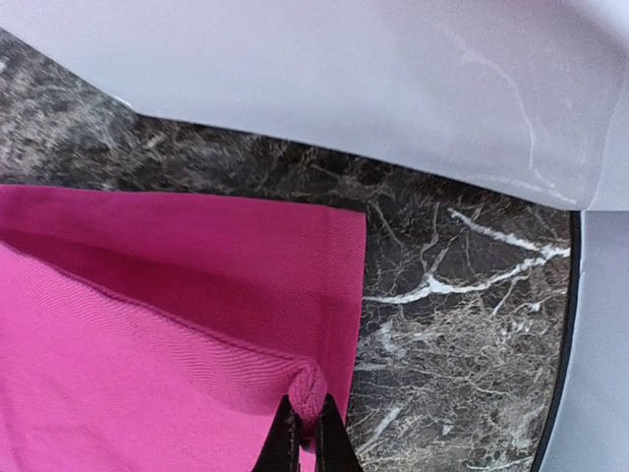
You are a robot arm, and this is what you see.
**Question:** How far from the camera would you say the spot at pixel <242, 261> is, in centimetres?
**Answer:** about 17 cm

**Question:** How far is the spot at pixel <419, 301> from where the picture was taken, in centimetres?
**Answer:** about 19 cm

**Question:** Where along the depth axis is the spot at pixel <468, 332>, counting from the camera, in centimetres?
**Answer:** about 19 cm

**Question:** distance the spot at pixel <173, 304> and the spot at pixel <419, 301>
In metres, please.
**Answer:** about 0.14 m

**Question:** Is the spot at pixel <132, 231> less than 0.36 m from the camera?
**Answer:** yep

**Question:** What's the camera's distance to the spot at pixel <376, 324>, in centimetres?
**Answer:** about 19 cm

